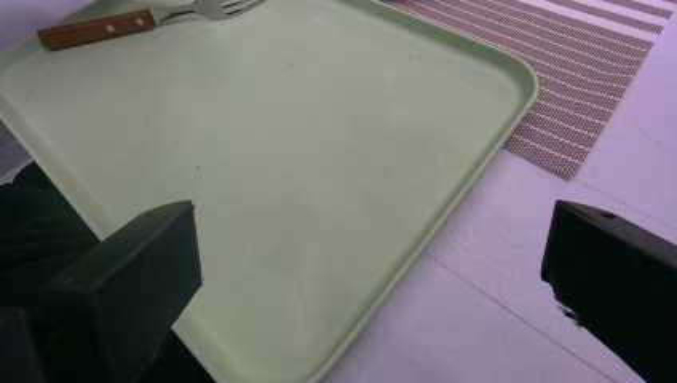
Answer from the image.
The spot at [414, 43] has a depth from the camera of 27 centimeters.
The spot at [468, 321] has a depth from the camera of 17 centimeters.
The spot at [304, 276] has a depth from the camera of 19 centimeters.
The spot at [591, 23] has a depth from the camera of 27 centimeters.
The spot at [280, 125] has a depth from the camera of 24 centimeters.
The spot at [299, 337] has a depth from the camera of 17 centimeters.
